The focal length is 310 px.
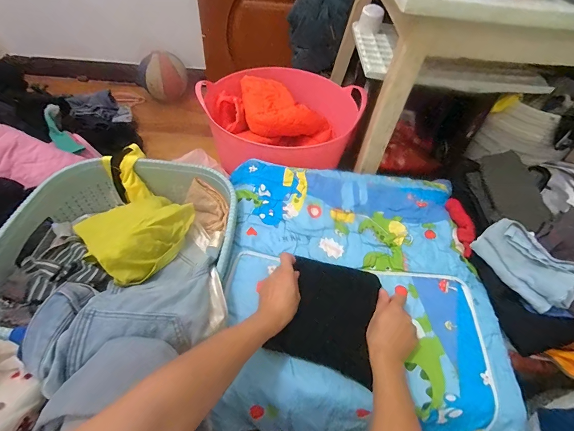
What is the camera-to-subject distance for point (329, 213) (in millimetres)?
688

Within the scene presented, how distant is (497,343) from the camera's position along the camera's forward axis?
54.2cm

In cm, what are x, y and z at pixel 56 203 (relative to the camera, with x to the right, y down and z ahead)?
(-48.0, -2.6, 65.1)

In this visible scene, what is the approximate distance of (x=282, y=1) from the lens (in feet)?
4.355

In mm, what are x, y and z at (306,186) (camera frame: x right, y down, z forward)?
(46, -68, 736)

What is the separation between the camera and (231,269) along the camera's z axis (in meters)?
0.594

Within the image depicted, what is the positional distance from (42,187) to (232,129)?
0.512 meters

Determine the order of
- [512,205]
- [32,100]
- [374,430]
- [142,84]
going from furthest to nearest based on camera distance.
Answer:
[142,84], [32,100], [512,205], [374,430]

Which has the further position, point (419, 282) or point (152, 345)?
point (419, 282)

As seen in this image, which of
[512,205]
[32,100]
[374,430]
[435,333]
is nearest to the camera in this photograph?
[374,430]

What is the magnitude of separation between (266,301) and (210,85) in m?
0.721

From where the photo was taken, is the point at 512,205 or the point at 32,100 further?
the point at 32,100

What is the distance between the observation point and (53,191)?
63.9cm

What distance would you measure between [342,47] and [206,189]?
861 mm

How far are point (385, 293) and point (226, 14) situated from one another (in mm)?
1342

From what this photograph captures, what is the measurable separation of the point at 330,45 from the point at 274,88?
42.2cm

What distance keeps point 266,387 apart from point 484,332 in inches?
15.27

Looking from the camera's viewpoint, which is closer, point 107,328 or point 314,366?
point 107,328

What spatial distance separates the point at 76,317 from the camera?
42.5cm

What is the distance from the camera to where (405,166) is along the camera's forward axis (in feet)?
3.430

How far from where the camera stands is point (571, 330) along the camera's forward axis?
0.549 meters

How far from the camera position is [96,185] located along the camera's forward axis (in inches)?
27.82

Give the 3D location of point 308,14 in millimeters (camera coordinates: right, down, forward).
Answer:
(83, -767, 1195)
